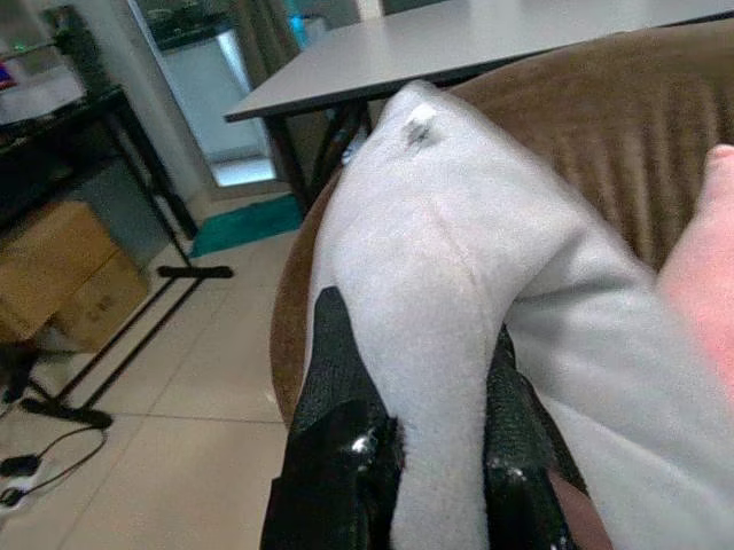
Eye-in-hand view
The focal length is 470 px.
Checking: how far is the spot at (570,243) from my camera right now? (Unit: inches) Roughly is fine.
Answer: about 4 in
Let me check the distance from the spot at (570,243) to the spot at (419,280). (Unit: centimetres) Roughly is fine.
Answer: about 5 cm
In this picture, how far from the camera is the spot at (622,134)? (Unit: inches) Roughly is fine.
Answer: about 19 in
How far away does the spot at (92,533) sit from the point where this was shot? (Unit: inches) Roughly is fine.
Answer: about 39 in
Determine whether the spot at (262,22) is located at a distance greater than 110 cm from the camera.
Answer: yes
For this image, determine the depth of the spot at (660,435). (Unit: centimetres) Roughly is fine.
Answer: about 9 cm
